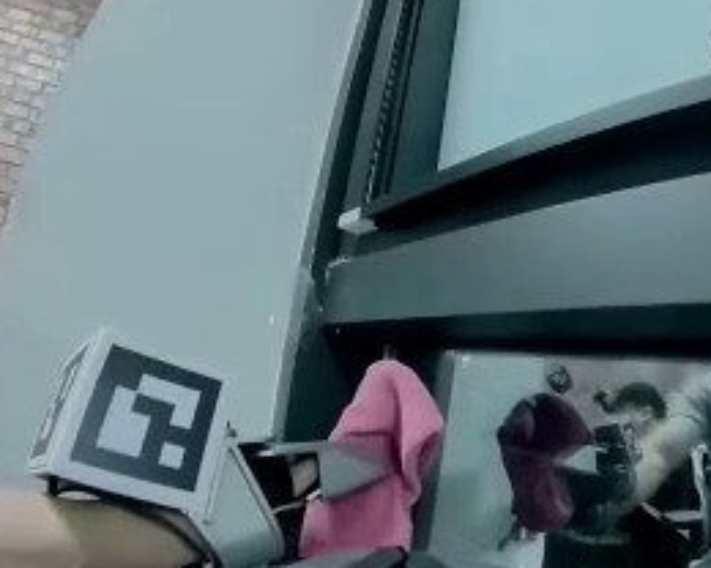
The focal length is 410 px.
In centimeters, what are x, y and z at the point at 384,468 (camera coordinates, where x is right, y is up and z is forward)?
(1.6, -11.3, 23.6)

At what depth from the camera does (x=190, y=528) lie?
14.7 centimetres

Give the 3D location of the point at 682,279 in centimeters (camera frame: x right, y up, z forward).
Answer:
(12.8, 0.6, 13.3)

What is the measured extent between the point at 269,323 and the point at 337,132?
0.675 ft

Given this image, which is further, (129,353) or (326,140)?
(326,140)

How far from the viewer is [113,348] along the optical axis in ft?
0.530

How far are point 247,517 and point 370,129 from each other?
33.7cm

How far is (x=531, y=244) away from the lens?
20.2 centimetres

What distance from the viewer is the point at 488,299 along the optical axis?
8.56 inches

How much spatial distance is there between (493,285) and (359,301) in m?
0.132

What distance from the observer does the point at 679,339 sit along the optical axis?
17.3 centimetres

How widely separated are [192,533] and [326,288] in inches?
10.22

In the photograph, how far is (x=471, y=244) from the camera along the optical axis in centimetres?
24.0

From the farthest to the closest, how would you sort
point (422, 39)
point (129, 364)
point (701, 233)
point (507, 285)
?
point (422, 39) → point (507, 285) → point (129, 364) → point (701, 233)

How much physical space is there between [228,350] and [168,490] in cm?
21.9

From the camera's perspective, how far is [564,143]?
184 millimetres

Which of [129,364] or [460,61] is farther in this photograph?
[460,61]

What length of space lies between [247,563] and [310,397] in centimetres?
22.2

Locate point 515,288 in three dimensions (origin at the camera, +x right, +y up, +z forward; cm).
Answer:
(8.3, -0.1, 20.3)

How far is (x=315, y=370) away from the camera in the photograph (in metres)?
0.379

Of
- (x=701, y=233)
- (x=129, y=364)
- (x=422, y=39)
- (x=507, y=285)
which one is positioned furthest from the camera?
(x=422, y=39)

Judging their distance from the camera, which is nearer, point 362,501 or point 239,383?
point 362,501

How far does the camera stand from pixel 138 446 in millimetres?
150
